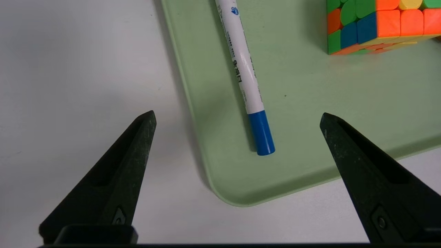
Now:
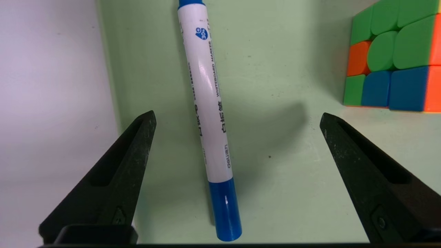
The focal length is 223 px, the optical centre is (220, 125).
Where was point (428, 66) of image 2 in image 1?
[376, 11]
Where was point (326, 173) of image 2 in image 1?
[324, 103]
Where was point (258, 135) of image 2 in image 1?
[275, 81]
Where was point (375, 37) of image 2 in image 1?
[343, 4]
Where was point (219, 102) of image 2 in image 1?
[250, 57]
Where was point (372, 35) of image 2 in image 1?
[341, 3]
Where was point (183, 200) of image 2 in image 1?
[229, 135]
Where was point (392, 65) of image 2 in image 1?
[356, 17]
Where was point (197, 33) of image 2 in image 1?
[232, 11]
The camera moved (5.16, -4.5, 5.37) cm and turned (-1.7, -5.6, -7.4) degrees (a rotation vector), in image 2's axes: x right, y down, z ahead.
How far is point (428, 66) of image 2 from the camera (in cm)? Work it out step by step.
Match in image 1: (376, 11)
Lens distortion: small
With the camera's turn undone = (376, 11) rotated by (1.7, 5.6, 7.4) degrees = (429, 17)
Shift in y = 17 - 66 = -49 px
Pixels from centre = 17 - 125 = -108 px
Depth = (focal length * move down - pixels from centre * move ahead) / shift = (223 * (-4.5) - (-108) * 5.37) / (-49) = (-1003.5 - (-579.96)) / (-49) = -423.54 / (-49) = 8.6 cm
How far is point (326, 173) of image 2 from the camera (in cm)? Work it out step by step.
Match in image 1: (324, 103)
Lens distortion: small
With the camera's turn undone = (324, 103) rotated by (1.7, 5.6, 7.4) degrees = (355, 111)
Shift in y = 111 - 173 = -62 px
Pixels from centre = 111 - 125 = -14 px
Depth = (focal length * move down - pixels from centre * move ahead) / shift = (223 * (-4.5) - (-14) * 5.37) / (-62) = (-1003.5 - (-75.18)) / (-62) = -928.32 / (-62) = 15.0 cm
